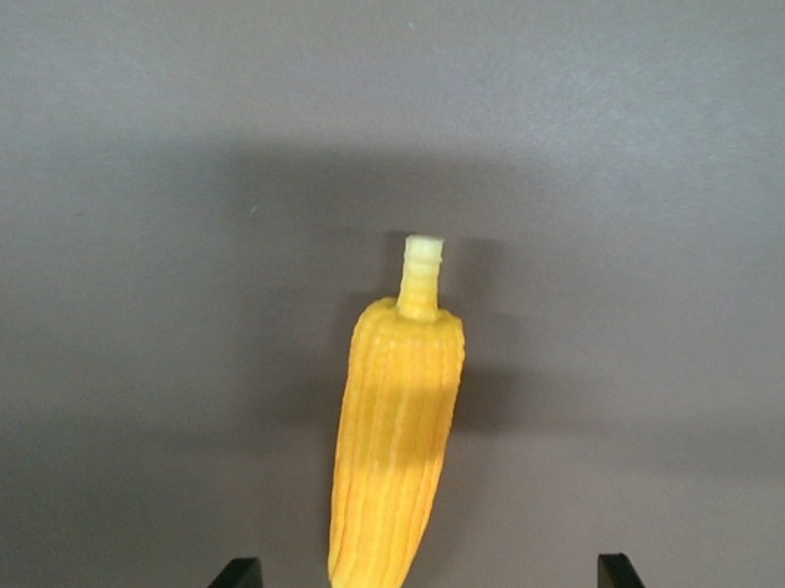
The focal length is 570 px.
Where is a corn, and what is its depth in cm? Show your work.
Pixel: (409, 344)
Edges: (340, 429), (444, 447)
Apparent size = √((444 - 340)² + (447 - 429)²) = 106 px
True size ≈ 4.6 cm
Depth = focal length × true size / apparent size = 570 × 4.6 / 106 = 24.7 cm
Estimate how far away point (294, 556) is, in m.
0.309
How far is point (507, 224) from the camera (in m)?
0.248
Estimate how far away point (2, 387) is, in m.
0.284
